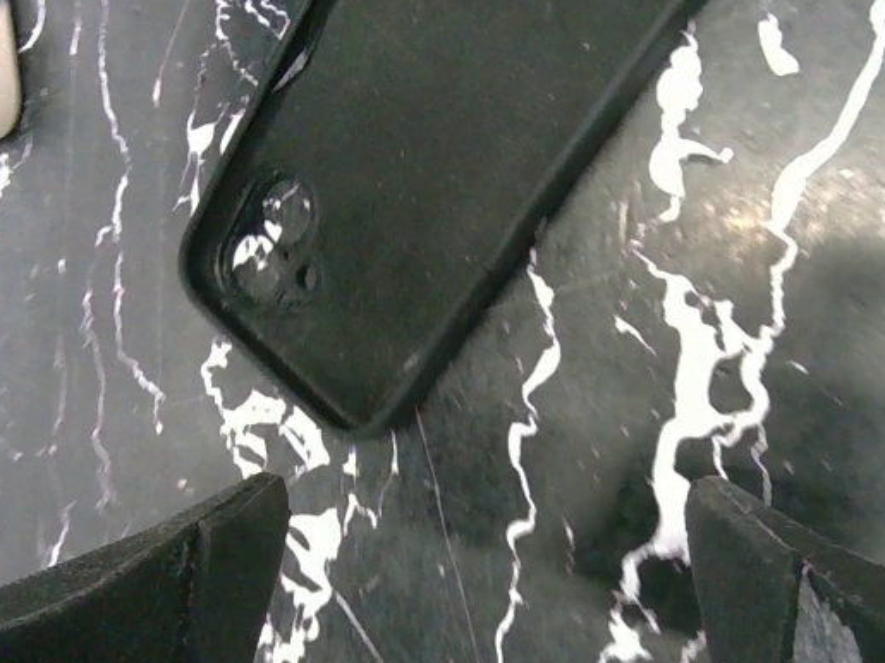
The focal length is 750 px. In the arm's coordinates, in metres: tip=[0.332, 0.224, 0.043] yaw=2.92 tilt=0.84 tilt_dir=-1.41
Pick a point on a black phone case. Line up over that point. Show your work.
Black phone case: pixel (447, 100)
Going straight down, the gripper lands at: (535, 465)
Offset right in the image ≈ -0.018 m
Offset up in the image ≈ 0.084 m
Image right, in the arm's axes = (cos(yaw), sin(yaw)) = (cos(2.92), sin(2.92)) = (-0.976, 0.220)
Image up, in the arm's axes = (-sin(yaw), cos(yaw)) = (-0.220, -0.976)
Move = offset right × image right + offset up × image up = -0.018 × (-0.976, 0.220) + 0.084 × (-0.220, -0.976) = (-0.001, -0.086) m
Target = tip + move = (0.332, 0.224) + (-0.001, -0.086) = (0.331, 0.138) m
Distance to move = √((-0.001)² + (-0.086)²) = 0.086 m
Already lined up (within 0.02 m)? 0.086 ≥ 0.02, so no
